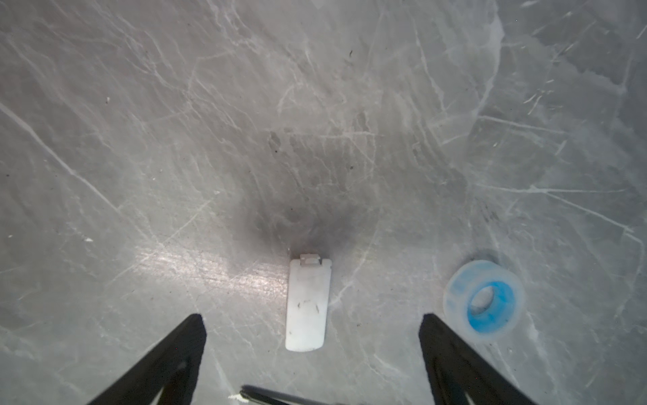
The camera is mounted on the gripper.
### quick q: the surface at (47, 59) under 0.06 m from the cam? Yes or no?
no

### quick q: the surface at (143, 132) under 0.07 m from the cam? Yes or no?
no

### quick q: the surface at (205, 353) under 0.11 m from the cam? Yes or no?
no

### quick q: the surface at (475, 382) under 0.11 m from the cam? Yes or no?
yes

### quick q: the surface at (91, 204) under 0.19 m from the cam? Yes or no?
yes

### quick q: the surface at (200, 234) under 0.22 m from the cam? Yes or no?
yes

